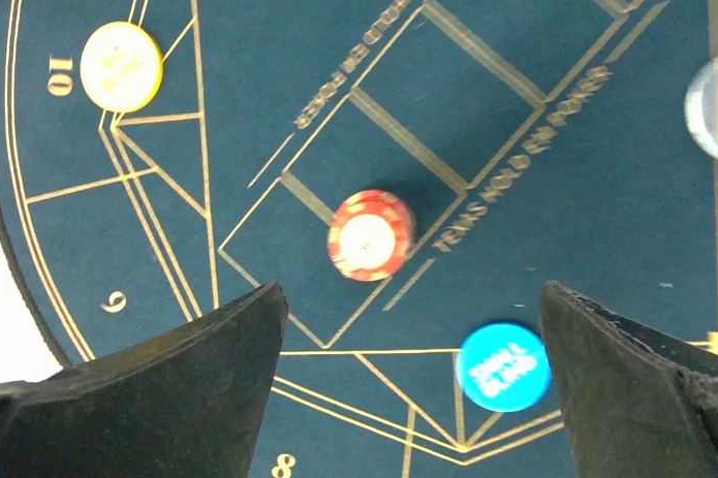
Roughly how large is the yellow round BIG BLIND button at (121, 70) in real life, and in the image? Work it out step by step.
Real span ≈ 5.3 cm
Opposite edges: (121, 22), (121, 112)
Apparent span = 112 - 22 = 90 px
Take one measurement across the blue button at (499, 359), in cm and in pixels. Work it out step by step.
Real span ≈ 5.0 cm
Opposite edges: (490, 324), (514, 411)
Apparent span = √((514 - 490)² + (411 - 324)²) = 90 px
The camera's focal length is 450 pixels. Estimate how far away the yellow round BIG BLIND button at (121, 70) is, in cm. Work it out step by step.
Distance = focal length · real span / apparent span = 450 · 5.3 / 90 = 26.5 cm
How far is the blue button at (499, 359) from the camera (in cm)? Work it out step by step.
Distance = focal length · real span / apparent span = 450 · 5.0 / 90 = 25.0 cm
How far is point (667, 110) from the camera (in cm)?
23.6
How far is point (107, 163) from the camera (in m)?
0.28
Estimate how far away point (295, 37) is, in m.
0.26
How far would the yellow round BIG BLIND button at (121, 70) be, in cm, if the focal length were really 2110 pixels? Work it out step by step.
Distance = focal length · real span / apparent span = 2110 · 5.3 / 90 = 124.3 cm
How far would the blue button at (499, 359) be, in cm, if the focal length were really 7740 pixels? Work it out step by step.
Distance = focal length · real span / apparent span = 7740 · 5.0 / 90 = 430.0 cm
